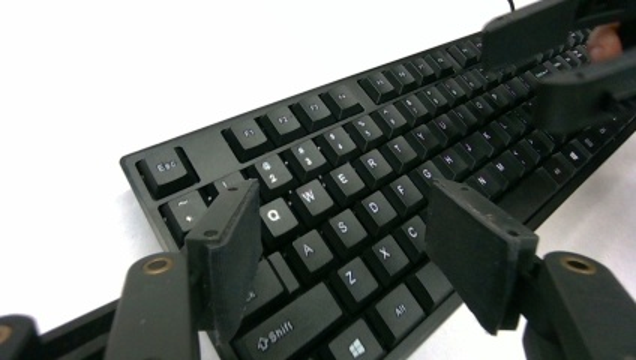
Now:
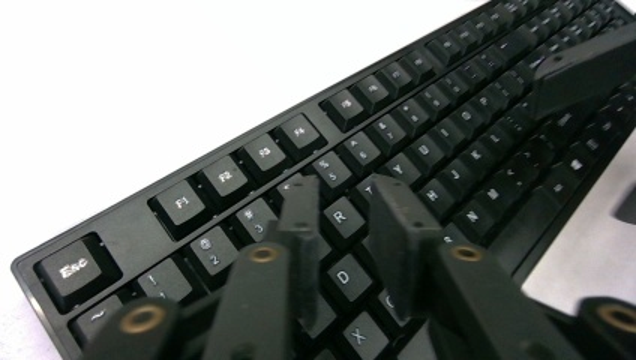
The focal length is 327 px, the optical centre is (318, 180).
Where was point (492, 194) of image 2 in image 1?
[499, 166]
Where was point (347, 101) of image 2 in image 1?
[381, 80]
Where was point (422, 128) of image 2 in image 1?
[442, 109]
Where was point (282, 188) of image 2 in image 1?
[328, 136]
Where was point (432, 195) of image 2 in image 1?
[448, 160]
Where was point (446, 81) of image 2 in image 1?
[463, 77]
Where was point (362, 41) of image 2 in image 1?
[392, 45]
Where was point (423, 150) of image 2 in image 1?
[442, 125]
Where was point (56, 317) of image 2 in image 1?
[149, 202]
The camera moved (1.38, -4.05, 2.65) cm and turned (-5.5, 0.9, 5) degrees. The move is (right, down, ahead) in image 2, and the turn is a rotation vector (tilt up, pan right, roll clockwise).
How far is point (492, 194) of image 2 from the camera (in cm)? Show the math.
Same point in image 1: (499, 166)
Lens distortion: small
Corrected for the turn = (499, 166) rotated by (5.5, -0.9, -5) degrees = (491, 119)
Disparity in y = 119 - 194 = -75 px
Pixels from centre = 119 - 180 = -61 px
Depth = (focal length · move down - pixels from centre · move ahead) / disparity = (327 · (-4.05) - (-61) · 2.65) / (-75) = (-1324.35 - (-161.65)) / (-75) = -1162.7 / (-75) = 15.5 cm
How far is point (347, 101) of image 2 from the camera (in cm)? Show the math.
Same point in image 1: (381, 80)
Lens distortion: small
Corrected for the turn = (381, 80) rotated by (5.5, -0.9, -5) degrees = (367, 40)
Disparity in y = 40 - 101 = -61 px
Pixels from centre = 40 - 180 = -140 px
Depth = (focal length · move down - pixels from centre · move ahead) / disparity = (327 · (-4.05) - (-140) · 2.65) / (-61) = (-1324.35 - (-371)) / (-61) = -953.35 / (-61) = 15.6 cm
